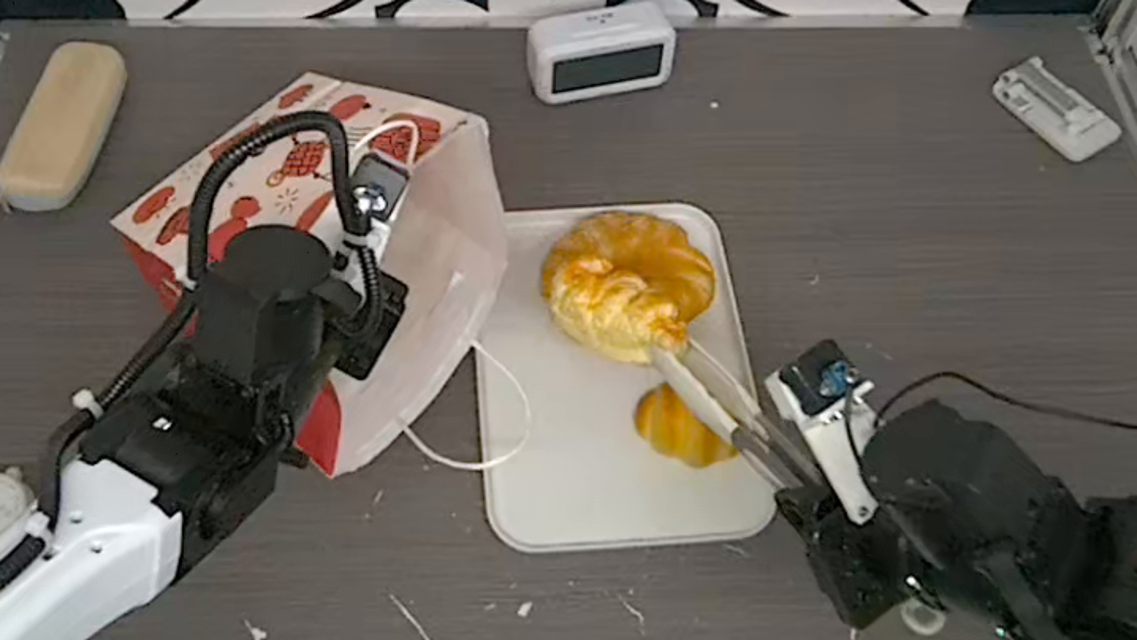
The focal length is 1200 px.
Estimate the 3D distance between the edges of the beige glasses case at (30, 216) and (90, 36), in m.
0.19
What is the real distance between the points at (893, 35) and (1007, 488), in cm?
80.6
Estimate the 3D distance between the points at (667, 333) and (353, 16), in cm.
58.8
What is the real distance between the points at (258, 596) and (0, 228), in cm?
42.5
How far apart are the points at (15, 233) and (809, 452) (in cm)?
73.9
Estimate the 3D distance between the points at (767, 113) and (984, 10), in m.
0.29
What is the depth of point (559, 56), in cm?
111.6
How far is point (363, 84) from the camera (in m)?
0.98
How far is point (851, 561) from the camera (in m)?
0.65
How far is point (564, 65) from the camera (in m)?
1.13
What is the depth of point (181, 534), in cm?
56.8
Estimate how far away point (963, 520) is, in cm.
54.6
